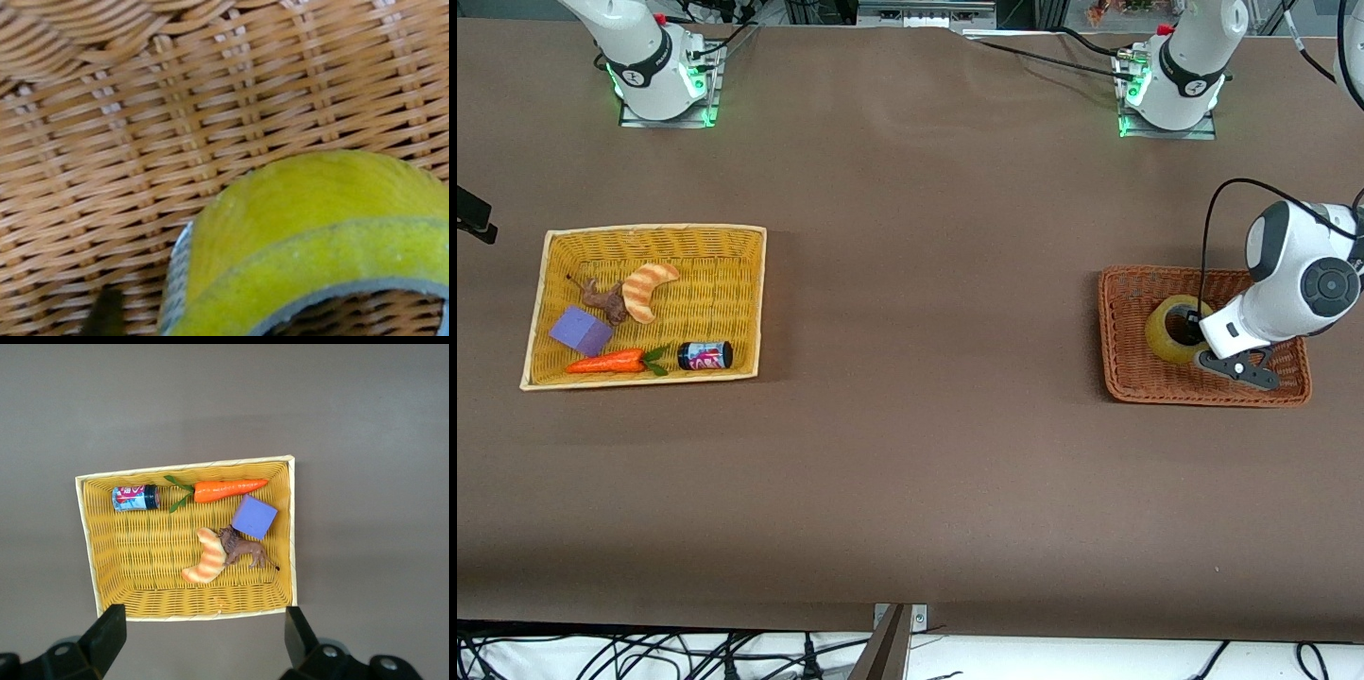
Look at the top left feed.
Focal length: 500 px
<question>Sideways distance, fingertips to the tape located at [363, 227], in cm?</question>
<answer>4.2 centimeters to the right, more or less.</answer>
